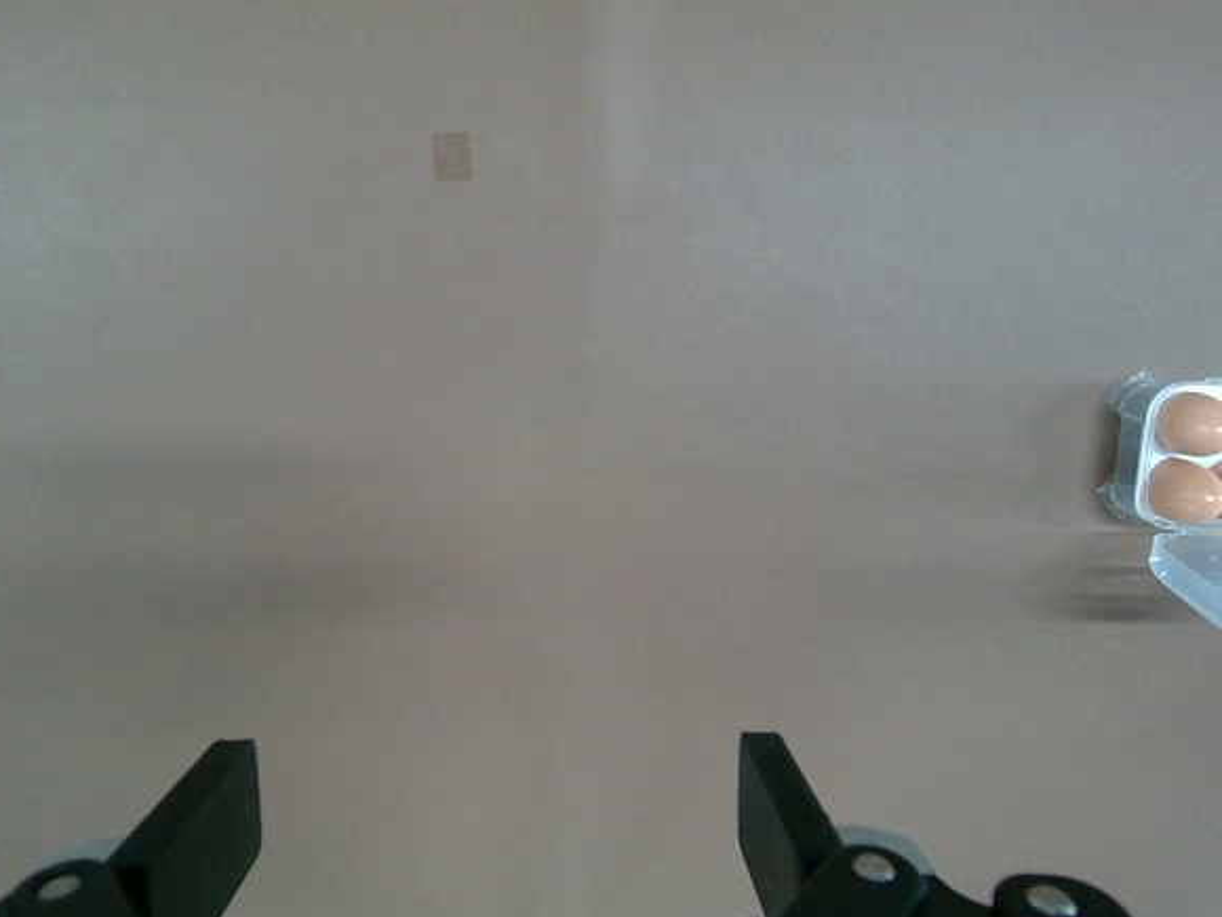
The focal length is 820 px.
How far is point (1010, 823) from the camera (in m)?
0.620
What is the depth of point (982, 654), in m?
0.597
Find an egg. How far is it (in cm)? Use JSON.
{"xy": [1191, 414], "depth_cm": 53.3}
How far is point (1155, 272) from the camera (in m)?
0.555
